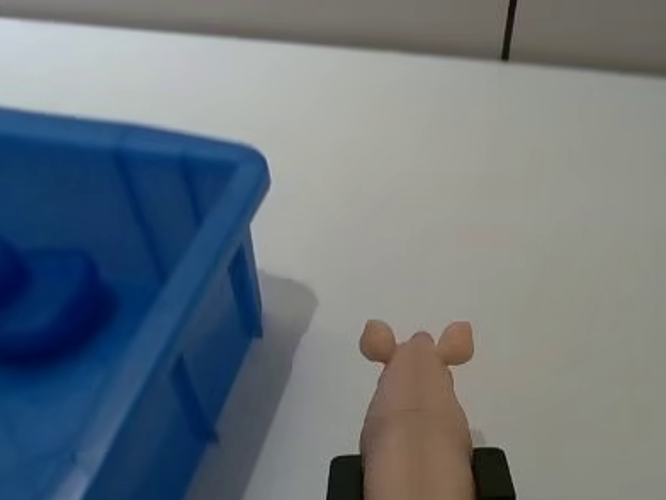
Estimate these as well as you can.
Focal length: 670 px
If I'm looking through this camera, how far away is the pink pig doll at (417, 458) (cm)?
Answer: 15.1 cm or so.
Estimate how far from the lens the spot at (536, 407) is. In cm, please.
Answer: It's 23.4 cm away.
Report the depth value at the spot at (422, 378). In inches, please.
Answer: Close to 6.6 in.
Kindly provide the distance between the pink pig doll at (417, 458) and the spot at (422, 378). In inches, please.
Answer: Roughly 0.9 in.
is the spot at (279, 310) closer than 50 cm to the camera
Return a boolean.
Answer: true
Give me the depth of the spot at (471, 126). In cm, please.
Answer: Around 36.0 cm.
